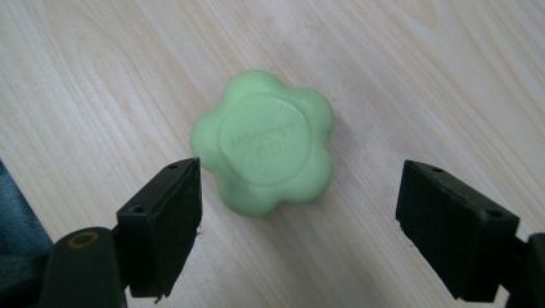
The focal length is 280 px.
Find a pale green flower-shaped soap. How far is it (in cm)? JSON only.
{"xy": [260, 137], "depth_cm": 11.5}
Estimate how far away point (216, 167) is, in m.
0.12
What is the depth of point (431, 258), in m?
0.08
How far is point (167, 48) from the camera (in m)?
0.15
